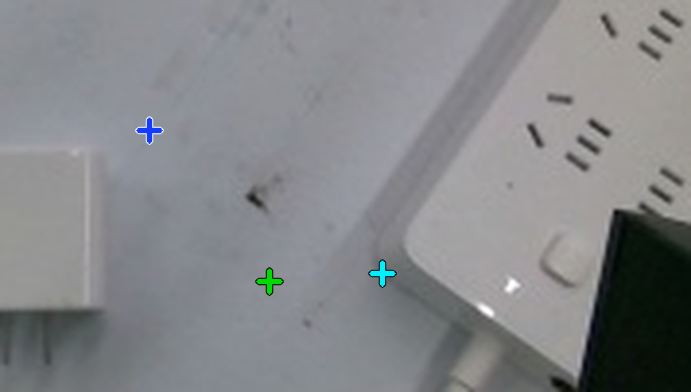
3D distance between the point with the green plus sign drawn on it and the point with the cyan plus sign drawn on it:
4 centimeters.
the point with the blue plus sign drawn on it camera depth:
27 centimeters.
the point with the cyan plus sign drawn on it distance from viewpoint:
28 centimeters.
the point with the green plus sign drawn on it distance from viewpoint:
27 centimeters.
